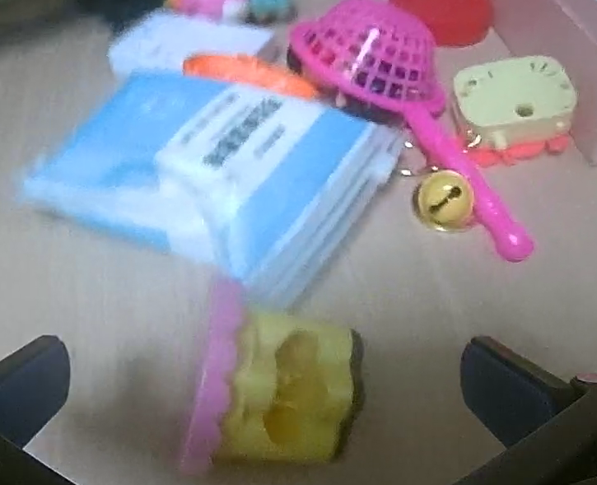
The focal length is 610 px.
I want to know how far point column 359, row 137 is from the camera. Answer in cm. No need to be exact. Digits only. 22
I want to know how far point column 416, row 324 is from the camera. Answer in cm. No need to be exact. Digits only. 20
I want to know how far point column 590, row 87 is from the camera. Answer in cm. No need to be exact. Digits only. 24
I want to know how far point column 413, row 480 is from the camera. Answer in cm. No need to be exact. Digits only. 16
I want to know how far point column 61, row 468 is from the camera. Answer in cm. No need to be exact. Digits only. 16
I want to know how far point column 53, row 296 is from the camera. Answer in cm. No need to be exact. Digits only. 21
